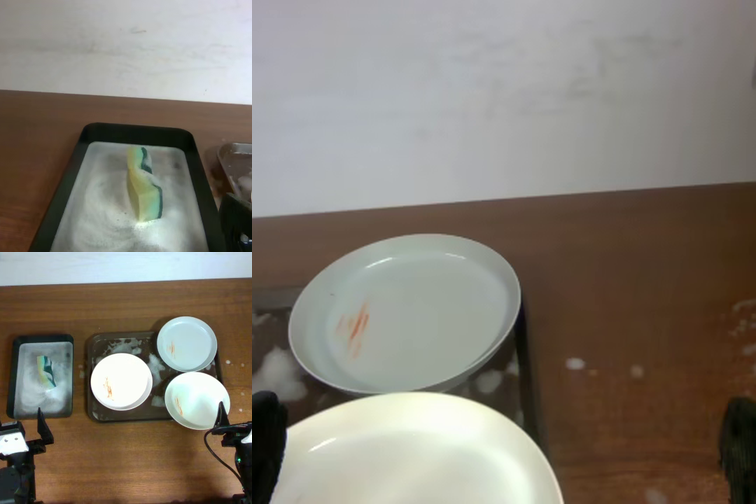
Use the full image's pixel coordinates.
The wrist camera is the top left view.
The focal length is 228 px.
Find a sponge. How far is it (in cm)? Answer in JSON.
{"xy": [145, 183], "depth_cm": 26.6}
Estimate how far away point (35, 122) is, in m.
0.50
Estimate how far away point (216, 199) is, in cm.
31.4
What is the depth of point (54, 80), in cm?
63.2
